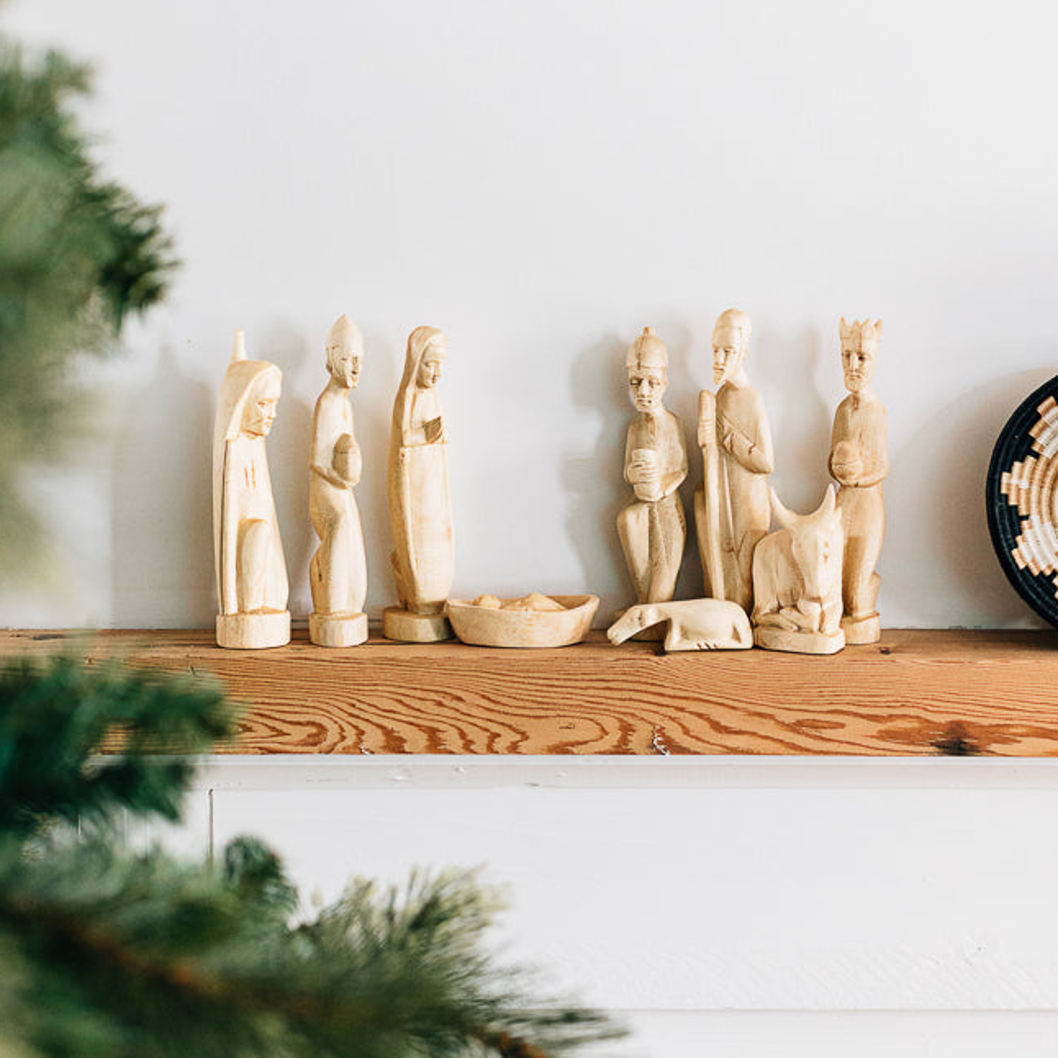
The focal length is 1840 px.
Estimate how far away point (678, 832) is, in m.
1.116
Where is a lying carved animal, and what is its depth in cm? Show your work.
Location: (800, 580)
Endpoints: (795, 651), (829, 485)
Size in pixels = sqrt((829 - 795)^2 + (651 - 485)^2) = 169 px
Real size ≈ 10.0 cm
Depth = focal length * real size / size in pixels = 1840 * 10.0 / 169 = 108.9 cm
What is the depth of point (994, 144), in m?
1.175
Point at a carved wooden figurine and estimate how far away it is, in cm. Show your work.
Location: (336, 500)
Endpoints: (336, 647), (343, 316)
Size in pixels = sqrt((343 - 336)^2 + (647 - 316)^2) = 331 px
Real size ≈ 20.0 cm
Depth = focal length * real size / size in pixels = 1840 * 20.0 / 331 = 111.2 cm
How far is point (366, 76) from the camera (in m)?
1.165
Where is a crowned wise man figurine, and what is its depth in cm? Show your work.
Location: (859, 477)
Endpoints: (859, 323), (862, 641)
Size in pixels = sqrt((862 - 859)^2 + (641 - 323)^2) = 318 px
Real size ≈ 19.5 cm
Depth = focal length * real size / size in pixels = 1840 * 19.5 / 318 = 112.8 cm
